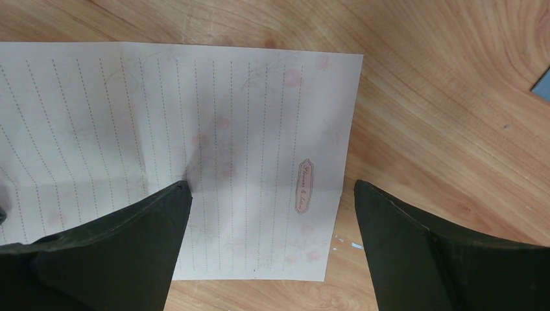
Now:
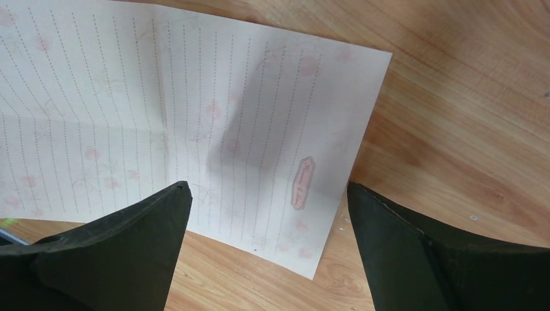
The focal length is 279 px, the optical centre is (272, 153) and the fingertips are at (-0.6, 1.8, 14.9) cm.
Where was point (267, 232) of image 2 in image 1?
[273, 249]
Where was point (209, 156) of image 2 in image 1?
[202, 188]
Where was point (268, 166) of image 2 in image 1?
[268, 179]
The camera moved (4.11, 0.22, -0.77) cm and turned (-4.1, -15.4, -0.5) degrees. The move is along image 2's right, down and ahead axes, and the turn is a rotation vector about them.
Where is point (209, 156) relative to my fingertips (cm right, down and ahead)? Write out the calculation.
In image 1: (202, 188)
Lens distortion: small
Without the rotation = (202, 188) rotated by (4.1, 15.4, 0.5) degrees = (278, 167)
Shift in x = 278 - 209 = 69 px
Pixels from centre = 278 - 272 = 6 px
Depth = (focal length * move right - pixels from centre * move ahead) / shift = (279 * 4.11 - 6 * (-0.77)) / 69 = (1146.69 - (-4.62)) / 69 = 1151.31 / 69 = 16.7 cm
Right of the camera = (x - centre x) * depth / focal length = (209 - 272) * 16.7 / 279 = -3.8 cm
Down from the camera = (y - centre y) * depth / focal length = (156 - 153) * 16.7 / 279 = 0.2 cm
Offset = (right, down, depth) - fingertips = (-3.8, 0.2, 16.7) - (-0.6, 1.8, 14.9) = (-3.2, -1.6, 1.8) cm
Would closing now pinch that exact spot? no
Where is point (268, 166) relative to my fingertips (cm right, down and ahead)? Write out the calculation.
In image 1: (268, 179)
Lens distortion: small
Without the rotation = (268, 179) rotated by (4.1, 15.4, 0.5) degrees = (344, 160)
Shift in x = 344 - 268 = 76 px
Pixels from centre = 344 - 272 = 72 px
Depth = (focal length * move right - pixels from centre * move ahead) / shift = (279 * 4.11 - 72 * (-0.77)) / 76 = (1146.69 - (-55.44)) / 76 = 1202.13 / 76 = 15.8 cm
Right of the camera = (x - centre x) * depth / focal length = (268 - 272) * 15.8 / 279 = -0.2 cm
Down from the camera = (y - centre y) * depth / focal length = (166 - 153) * 15.8 / 279 = 0.7 cm
Offset = (right, down, depth) - fingertips = (-0.2, 0.7, 15.8) - (-0.6, 1.8, 14.9) = (0.4, -1.1, 0.9) cm
Would closing now pinch that exact spot? maybe
